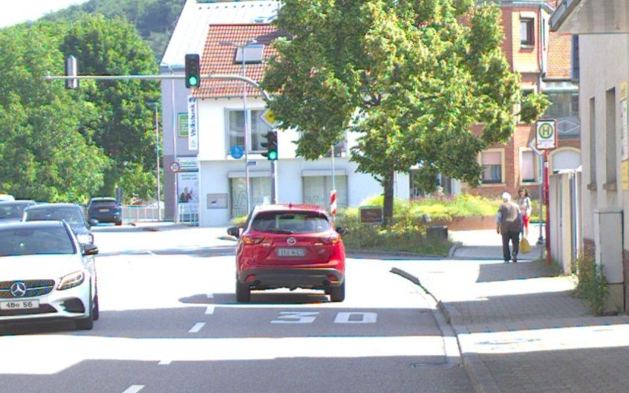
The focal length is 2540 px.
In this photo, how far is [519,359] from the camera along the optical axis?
2536cm

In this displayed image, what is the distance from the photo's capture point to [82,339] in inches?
1183

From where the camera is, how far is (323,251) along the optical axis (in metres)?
41.7

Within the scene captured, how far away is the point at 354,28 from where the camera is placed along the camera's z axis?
2854 inches

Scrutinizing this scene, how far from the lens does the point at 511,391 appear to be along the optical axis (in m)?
21.1

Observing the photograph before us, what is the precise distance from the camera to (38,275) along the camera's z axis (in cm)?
3326

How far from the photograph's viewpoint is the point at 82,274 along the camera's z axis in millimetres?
34417
